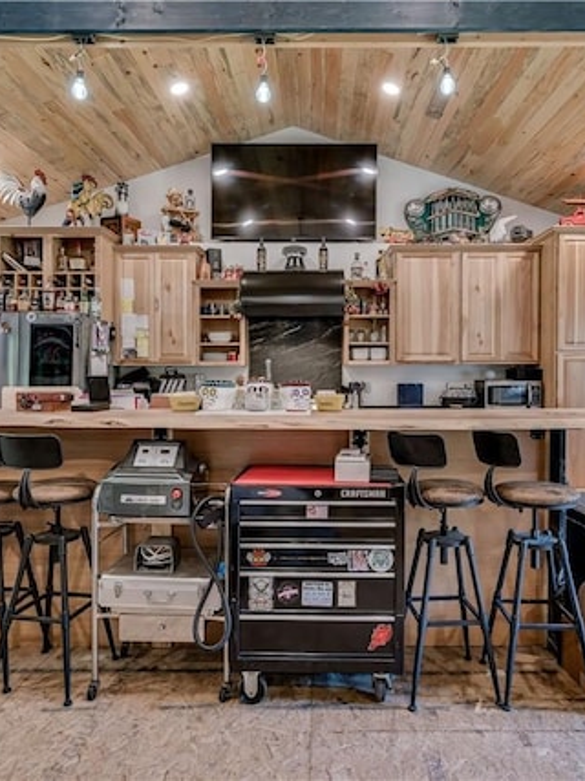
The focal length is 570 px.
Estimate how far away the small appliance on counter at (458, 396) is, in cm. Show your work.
Opposite edges: (440, 397), (481, 394)
Physical size ≈ 38.4 cm
Size in the image = sqrt((481 - 440)^2 + (397 - 394)^2) = 41 px
Depth = focal length * physical size / size in the image = 570 * 38.4 / 41 = 533.9 cm
